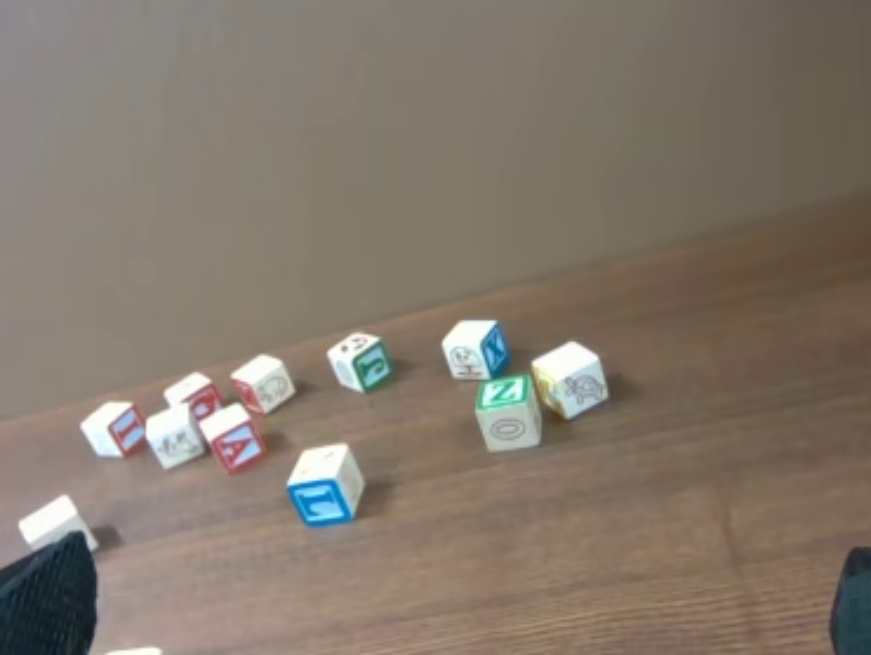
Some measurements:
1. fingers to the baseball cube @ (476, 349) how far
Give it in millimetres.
approx. 413 millimetres
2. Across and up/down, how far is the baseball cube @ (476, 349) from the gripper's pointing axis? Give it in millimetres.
right 4 millimetres; down 167 millimetres
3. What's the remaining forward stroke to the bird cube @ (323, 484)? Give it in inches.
approx. 10.4 inches
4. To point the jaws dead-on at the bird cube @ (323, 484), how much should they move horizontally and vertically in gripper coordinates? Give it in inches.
left 3.1 inches; down 7.5 inches
